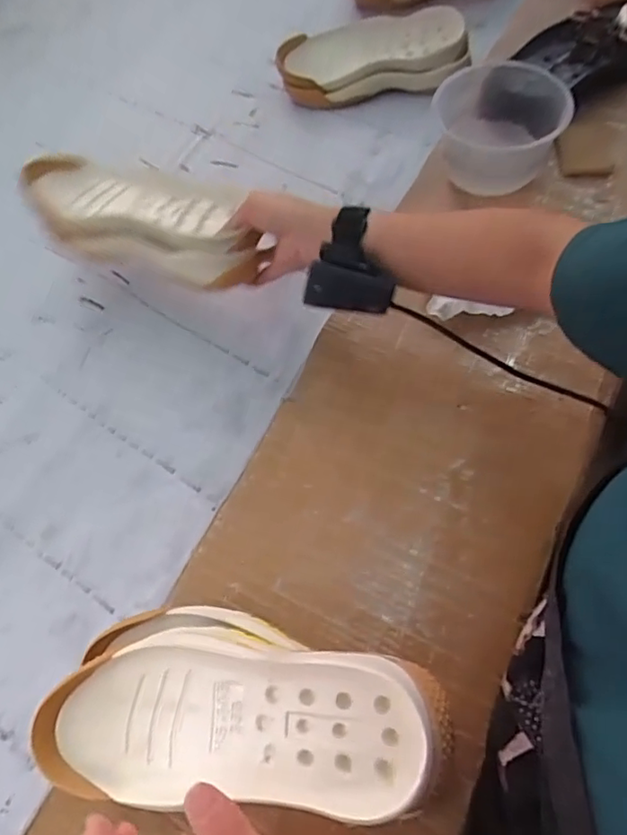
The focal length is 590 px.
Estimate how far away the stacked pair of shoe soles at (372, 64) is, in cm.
76.1
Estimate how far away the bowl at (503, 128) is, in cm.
62.6
